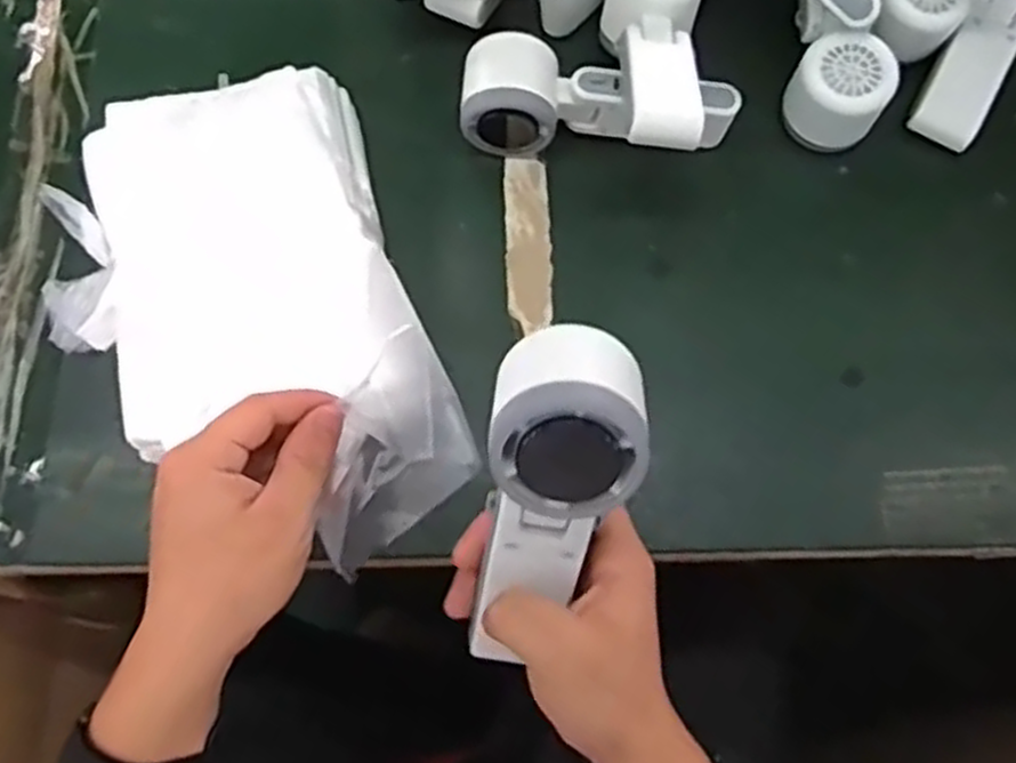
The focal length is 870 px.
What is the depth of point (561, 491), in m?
0.330
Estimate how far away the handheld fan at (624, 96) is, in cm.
54.5
